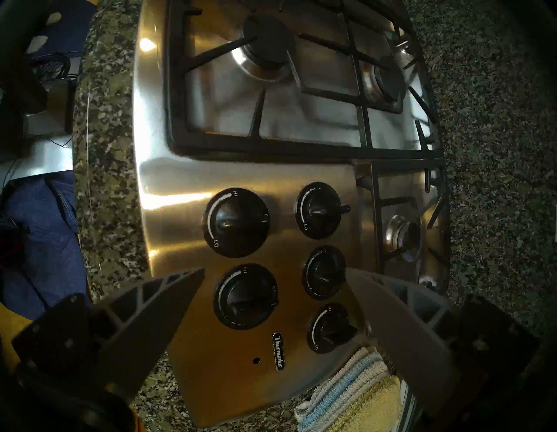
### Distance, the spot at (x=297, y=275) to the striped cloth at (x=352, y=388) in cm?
16.6

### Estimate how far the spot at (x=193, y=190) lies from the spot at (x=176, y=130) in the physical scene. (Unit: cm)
5.4

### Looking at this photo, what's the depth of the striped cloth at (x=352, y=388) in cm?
23.1

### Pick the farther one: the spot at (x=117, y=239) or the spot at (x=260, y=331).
spot at (x=260, y=331)

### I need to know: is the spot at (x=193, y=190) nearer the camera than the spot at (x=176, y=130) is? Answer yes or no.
no

